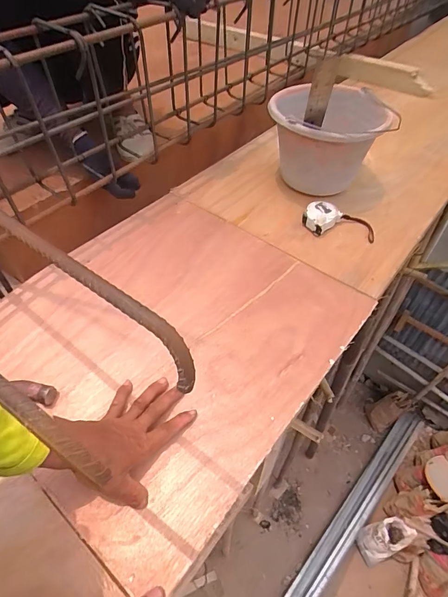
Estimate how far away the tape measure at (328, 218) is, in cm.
74.8
